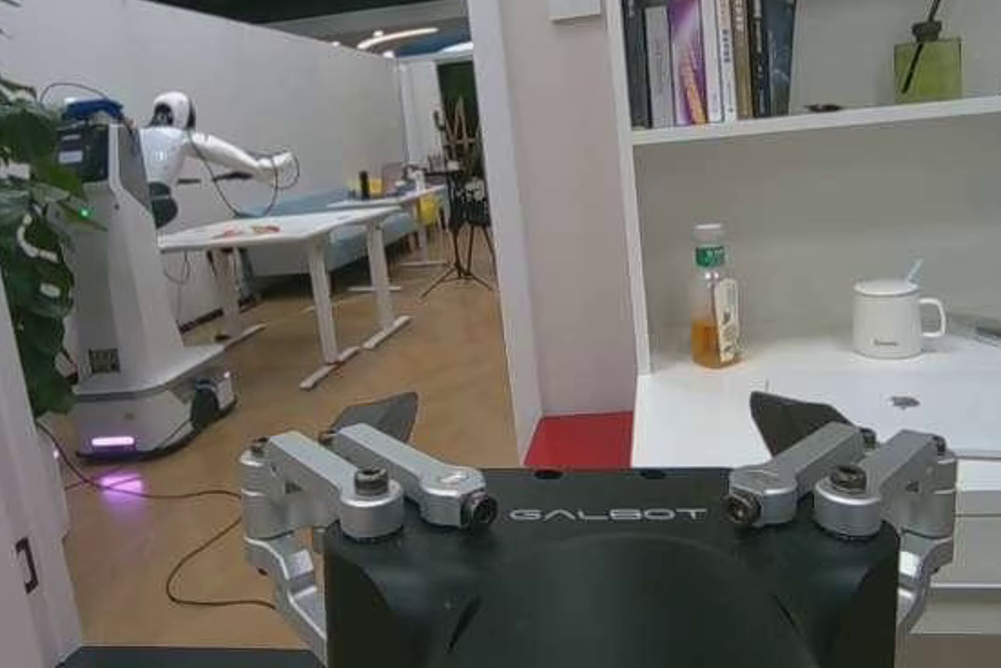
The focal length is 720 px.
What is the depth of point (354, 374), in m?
3.424
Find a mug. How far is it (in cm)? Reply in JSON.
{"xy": [896, 316], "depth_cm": 94.2}
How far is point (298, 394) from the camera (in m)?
3.221
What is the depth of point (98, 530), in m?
2.191
